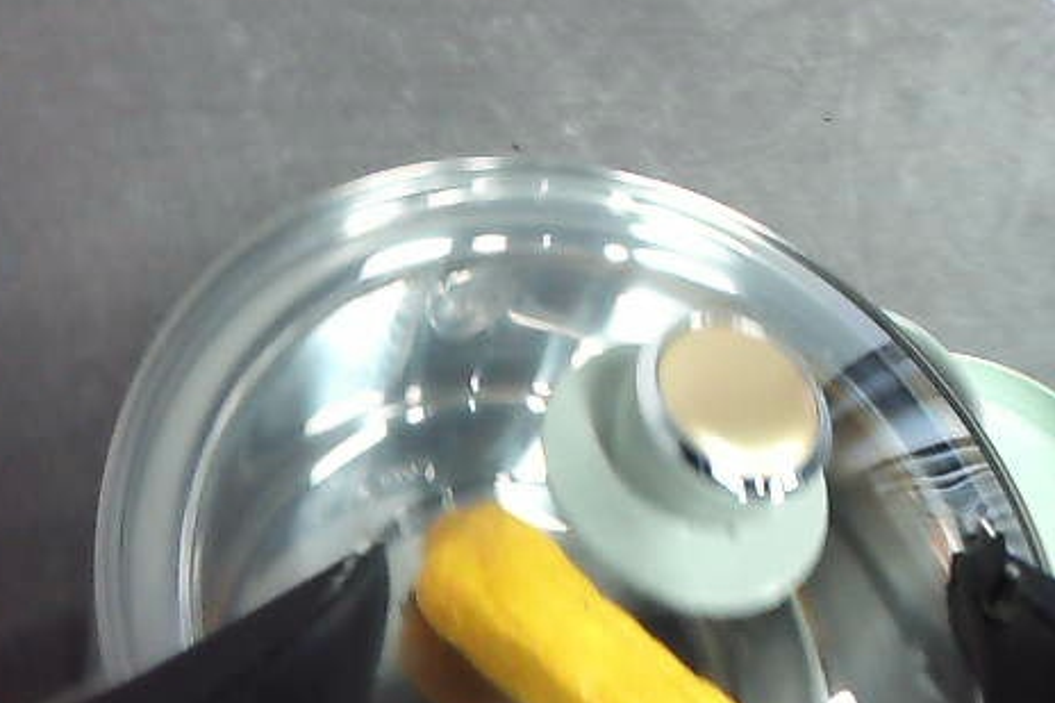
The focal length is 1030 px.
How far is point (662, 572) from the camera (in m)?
0.218
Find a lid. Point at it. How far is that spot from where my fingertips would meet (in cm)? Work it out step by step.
Where the fingertips would meet: at (673, 574), depth ≈ 13.3 cm
Lid: at (362, 376), depth ≈ 30.4 cm
Forward = object depth − fingertip depth = 30.4 − 13.3 = 17.1 cm
Right of the fingertips ≈ -9.1 cm
Down from the fingertips ≈ -2.4 cm
Total distance = √(forward² + right² + down²) = √(17.1² + (-9.1)² + (-2.4)²) = 19.5 cm
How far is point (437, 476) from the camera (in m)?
0.325
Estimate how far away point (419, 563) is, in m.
0.309
